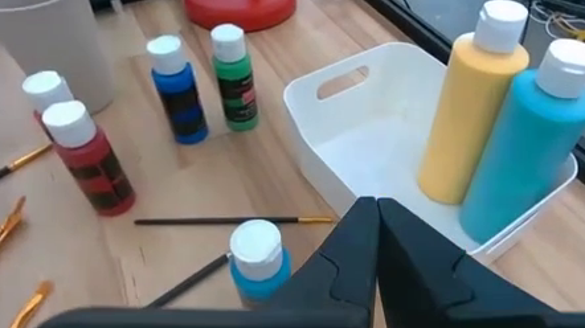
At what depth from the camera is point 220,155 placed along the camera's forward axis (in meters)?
0.411

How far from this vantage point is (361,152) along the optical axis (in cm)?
39.9

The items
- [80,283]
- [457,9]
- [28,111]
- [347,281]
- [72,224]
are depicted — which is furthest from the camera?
[457,9]

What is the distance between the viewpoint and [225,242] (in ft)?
1.132

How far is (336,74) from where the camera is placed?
0.367 meters

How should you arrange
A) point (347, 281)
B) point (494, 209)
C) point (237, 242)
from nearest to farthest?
point (347, 281) < point (237, 242) < point (494, 209)

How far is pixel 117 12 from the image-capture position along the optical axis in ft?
1.956

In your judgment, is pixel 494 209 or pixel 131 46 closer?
pixel 494 209

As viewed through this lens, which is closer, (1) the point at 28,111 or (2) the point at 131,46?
(1) the point at 28,111

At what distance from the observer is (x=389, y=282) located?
8.5cm

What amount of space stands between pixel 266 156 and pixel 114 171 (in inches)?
5.06

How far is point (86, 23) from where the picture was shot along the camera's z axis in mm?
399

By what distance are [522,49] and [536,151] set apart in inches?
2.71

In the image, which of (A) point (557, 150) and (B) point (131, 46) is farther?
(B) point (131, 46)

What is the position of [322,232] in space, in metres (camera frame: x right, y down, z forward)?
(0.025, 0.055, 0.346)

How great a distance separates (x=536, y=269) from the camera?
30.8 cm

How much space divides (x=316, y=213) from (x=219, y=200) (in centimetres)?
8.4

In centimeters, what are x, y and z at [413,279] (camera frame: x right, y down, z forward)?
(2.0, 1.9, 7.0)

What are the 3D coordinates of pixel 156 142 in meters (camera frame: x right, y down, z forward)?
(-0.127, -0.021, 0.426)

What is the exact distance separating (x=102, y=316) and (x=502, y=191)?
289 mm

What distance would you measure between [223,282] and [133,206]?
11.0cm

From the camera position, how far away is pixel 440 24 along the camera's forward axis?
6.961 feet

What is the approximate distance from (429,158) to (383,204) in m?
0.256
